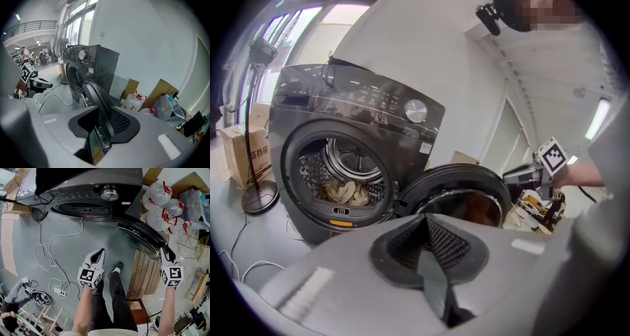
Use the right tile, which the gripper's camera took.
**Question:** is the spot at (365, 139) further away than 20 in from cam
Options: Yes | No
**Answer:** No

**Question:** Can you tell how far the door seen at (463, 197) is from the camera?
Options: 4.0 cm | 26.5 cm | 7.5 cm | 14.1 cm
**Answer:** 26.5 cm

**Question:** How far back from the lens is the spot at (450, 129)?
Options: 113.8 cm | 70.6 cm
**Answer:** 113.8 cm

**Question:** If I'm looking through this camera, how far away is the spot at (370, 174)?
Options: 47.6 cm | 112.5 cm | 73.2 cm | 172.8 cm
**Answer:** 73.2 cm

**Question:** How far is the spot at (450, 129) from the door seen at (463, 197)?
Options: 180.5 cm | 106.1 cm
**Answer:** 106.1 cm

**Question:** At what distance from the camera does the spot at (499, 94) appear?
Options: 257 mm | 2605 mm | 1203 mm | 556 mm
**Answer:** 1203 mm

